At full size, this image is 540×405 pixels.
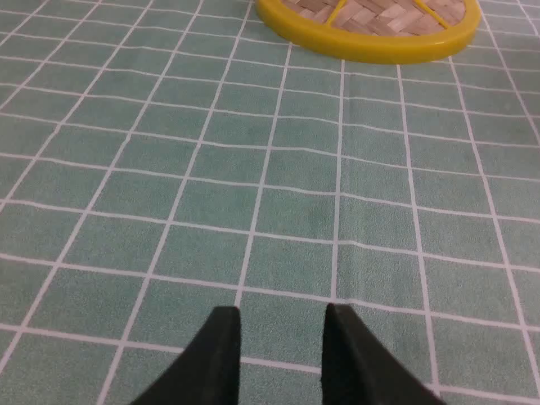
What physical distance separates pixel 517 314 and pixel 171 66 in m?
0.320

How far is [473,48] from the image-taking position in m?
0.501

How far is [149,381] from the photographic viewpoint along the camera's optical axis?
0.230 meters

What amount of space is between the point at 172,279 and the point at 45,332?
6.6 cm

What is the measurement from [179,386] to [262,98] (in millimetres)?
347

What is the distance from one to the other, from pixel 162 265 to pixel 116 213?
50 mm

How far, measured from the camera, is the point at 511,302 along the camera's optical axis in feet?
0.915

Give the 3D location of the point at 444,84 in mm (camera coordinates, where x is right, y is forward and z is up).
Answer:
(151, 447, 103)

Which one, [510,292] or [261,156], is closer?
[510,292]

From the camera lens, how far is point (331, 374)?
10.3 centimetres

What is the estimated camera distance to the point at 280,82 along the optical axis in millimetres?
426

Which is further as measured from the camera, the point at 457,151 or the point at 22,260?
the point at 457,151

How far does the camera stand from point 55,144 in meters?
0.346

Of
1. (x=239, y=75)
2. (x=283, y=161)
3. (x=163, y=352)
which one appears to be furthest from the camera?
(x=239, y=75)

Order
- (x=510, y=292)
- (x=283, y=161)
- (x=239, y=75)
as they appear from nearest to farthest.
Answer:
(x=510, y=292), (x=283, y=161), (x=239, y=75)

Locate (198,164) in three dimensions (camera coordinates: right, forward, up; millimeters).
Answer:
(-48, 343, 26)

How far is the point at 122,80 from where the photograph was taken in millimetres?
411

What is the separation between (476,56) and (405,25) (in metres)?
0.077

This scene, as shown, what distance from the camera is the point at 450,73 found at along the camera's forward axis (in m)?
0.461

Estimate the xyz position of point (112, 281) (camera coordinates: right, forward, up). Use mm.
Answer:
(-83, 269, -42)

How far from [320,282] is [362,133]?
147 mm

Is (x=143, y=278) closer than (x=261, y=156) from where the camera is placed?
Yes

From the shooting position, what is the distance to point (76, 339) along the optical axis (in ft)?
0.797
